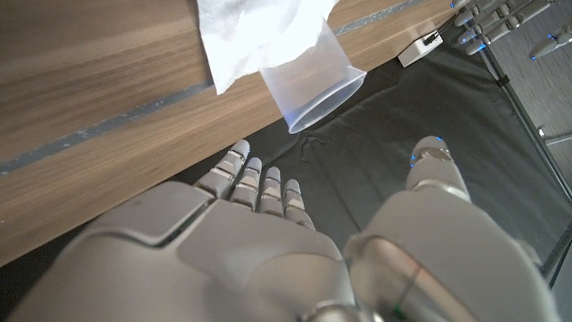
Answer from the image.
Depth reading at the spot at pixel (389,154) in m?
Answer: 0.592
Depth reading at the spot at pixel (174,131) in m?
Answer: 0.272
Depth reading at the spot at pixel (164,55) in m?
Answer: 0.162
